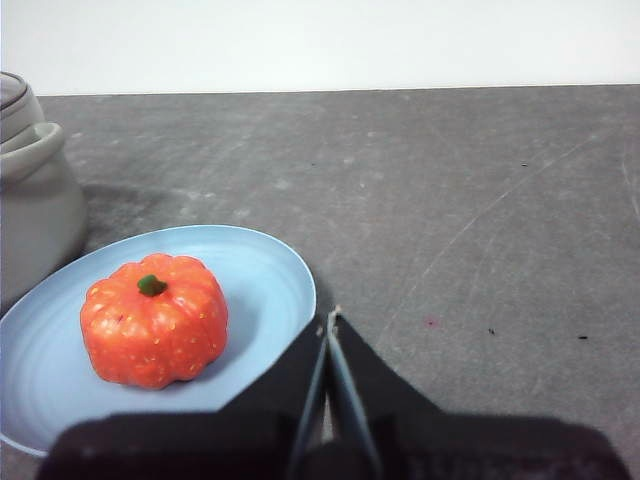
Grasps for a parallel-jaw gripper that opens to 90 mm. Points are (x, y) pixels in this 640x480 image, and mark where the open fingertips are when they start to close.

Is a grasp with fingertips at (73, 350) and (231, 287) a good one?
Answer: Yes

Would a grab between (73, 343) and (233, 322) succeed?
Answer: Yes

